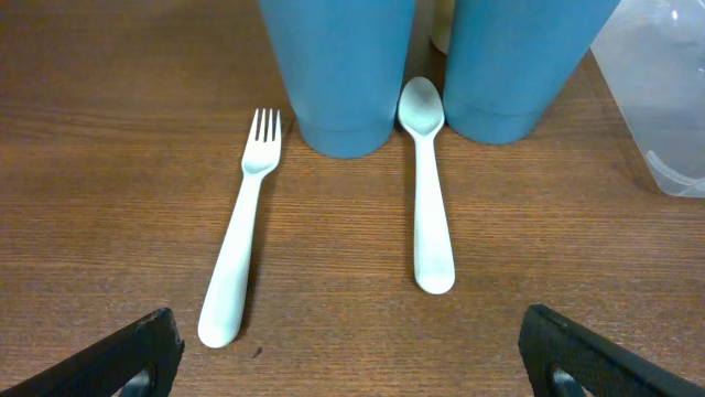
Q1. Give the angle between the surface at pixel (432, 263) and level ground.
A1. 3°

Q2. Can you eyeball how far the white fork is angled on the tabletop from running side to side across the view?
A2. 86°

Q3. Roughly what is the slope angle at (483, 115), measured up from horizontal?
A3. 88°

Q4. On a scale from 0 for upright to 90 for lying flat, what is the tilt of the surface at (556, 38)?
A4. 4°

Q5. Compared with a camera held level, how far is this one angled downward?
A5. 58°

